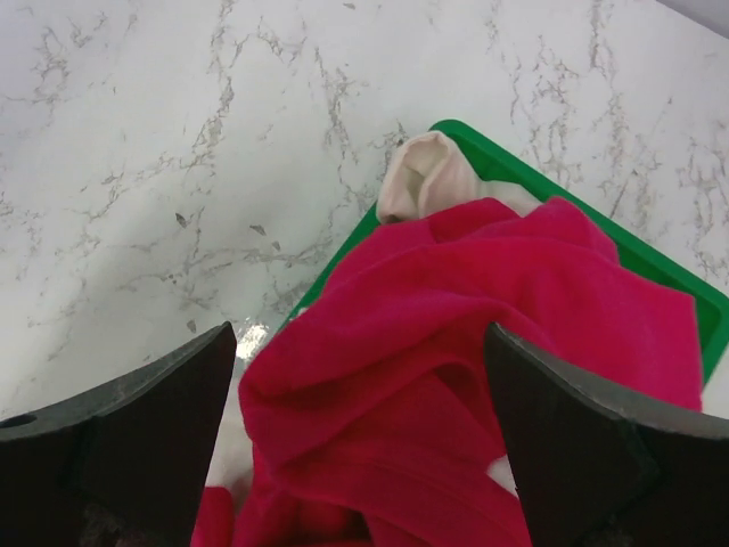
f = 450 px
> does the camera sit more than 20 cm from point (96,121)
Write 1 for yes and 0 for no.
1
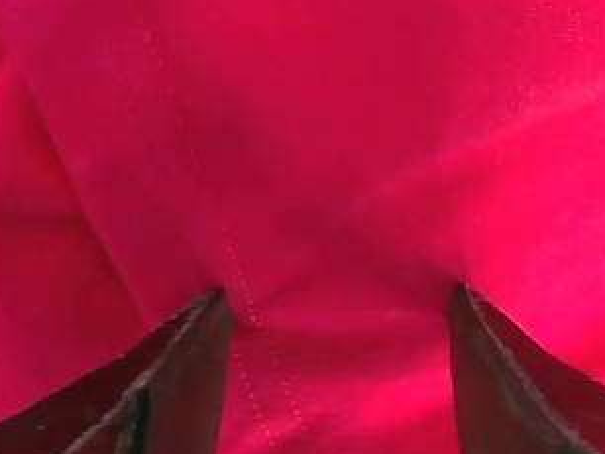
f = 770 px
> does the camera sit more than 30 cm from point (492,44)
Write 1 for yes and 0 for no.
0
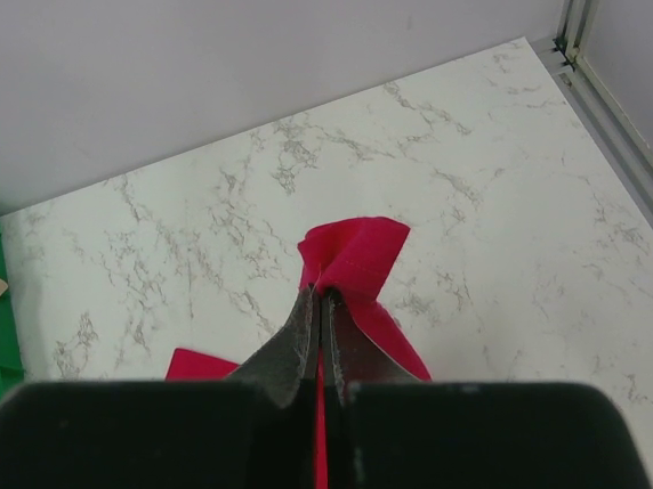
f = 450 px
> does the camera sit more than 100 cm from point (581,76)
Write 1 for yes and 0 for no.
0
